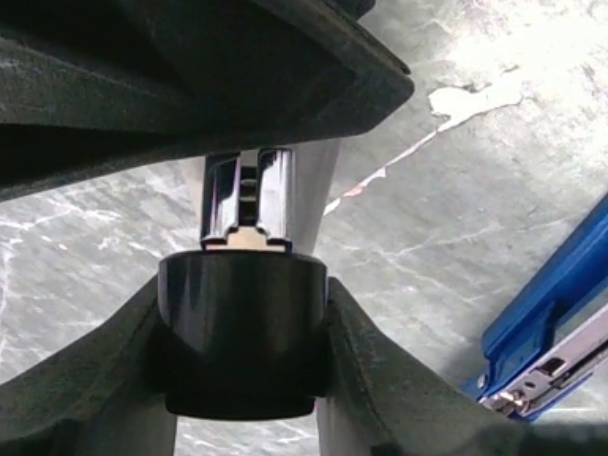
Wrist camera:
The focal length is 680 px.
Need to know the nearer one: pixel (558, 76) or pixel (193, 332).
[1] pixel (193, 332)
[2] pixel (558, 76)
[1]
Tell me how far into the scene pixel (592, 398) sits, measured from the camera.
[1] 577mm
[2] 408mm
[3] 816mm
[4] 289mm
[4]
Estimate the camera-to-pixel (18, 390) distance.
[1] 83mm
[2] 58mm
[1]
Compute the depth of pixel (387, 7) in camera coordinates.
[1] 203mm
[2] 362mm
[1]
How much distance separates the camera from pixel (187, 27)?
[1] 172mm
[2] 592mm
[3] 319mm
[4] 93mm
[4]
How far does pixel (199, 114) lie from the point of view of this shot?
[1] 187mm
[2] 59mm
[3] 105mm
[3]
